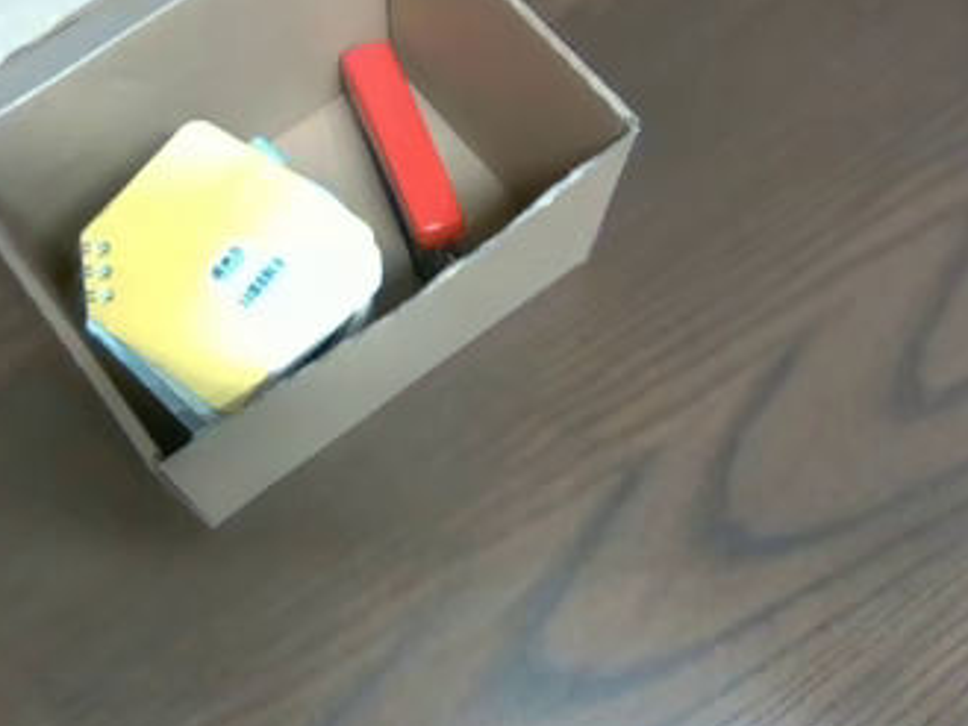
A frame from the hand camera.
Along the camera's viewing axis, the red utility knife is 39.2 centimetres out.
